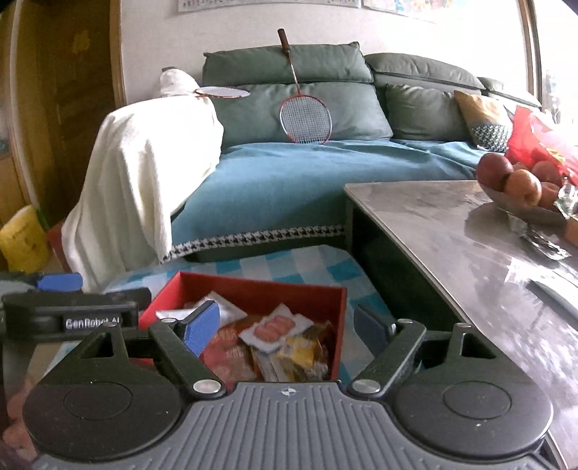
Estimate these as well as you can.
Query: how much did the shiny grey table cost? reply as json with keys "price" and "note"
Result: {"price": null, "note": "can't tell the price from a photo"}
Query: Can you measure the grey table at (469,238) to the yellow packet at (307,349) (centimeters)?
Result: 25.9 centimetres
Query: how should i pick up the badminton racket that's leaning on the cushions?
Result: by the handle, not the strings
Query: Work out how far the yellow packet at (307,349) is from the camera's viewpoint. (in centimeters)
Result: 29.9 centimetres
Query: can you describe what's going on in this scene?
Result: it's a room with a sofa that has a blue cover and dark cushions, with badminton rackets and a white cloth on it. in front of it is an open red box full of packets, and a shiny grey table on the right holds a bowl of round reddish fruit. black gripper parts fill the bottom of the view.
